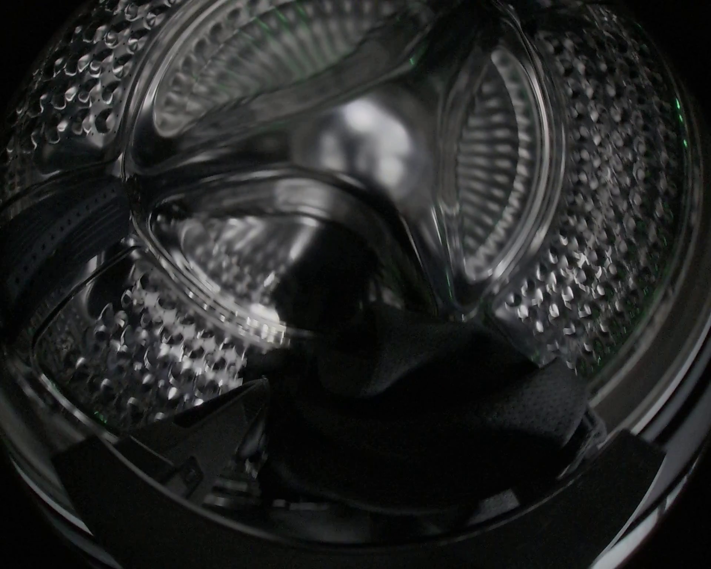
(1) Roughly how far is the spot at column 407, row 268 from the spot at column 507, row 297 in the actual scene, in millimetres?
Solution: 169 millimeters
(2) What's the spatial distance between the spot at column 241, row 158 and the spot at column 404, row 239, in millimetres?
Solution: 151 millimeters
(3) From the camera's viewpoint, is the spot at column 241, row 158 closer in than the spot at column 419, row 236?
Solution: Yep
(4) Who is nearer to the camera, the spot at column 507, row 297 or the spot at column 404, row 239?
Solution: The spot at column 404, row 239
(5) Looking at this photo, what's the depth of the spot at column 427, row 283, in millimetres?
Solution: 207 millimeters
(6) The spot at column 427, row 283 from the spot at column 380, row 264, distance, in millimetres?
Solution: 62 millimeters
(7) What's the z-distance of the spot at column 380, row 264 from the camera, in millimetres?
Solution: 186 millimeters
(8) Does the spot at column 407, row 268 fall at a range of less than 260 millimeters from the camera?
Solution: Yep
